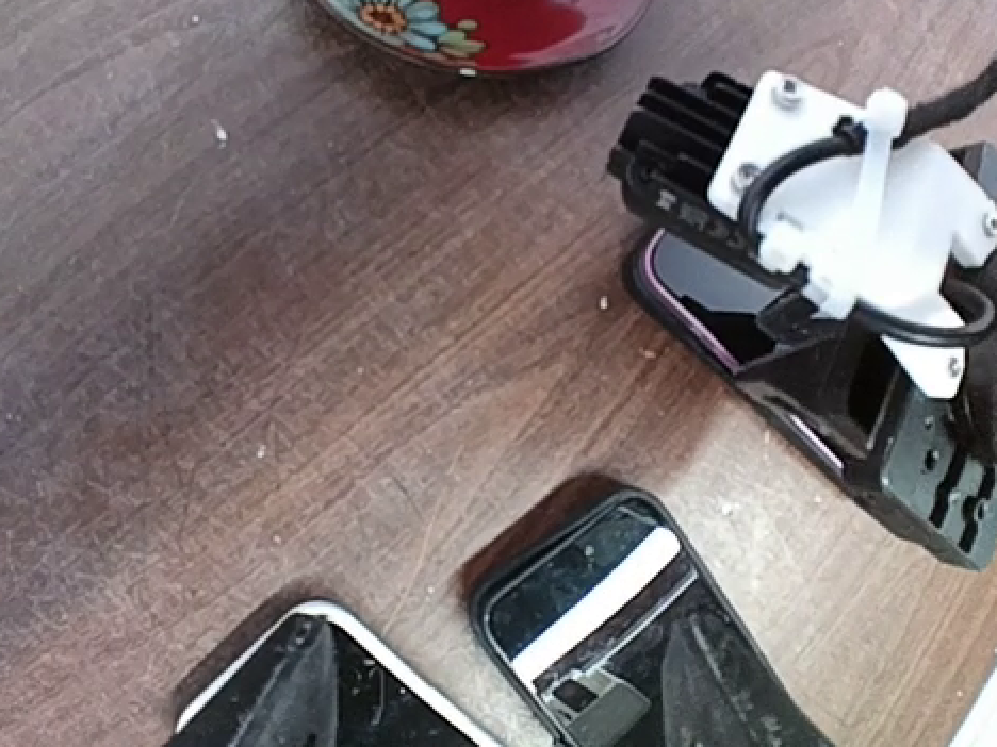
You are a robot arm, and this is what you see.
* **closer to gripper tips (the red saucer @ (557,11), the phone @ (350,707)):** The phone
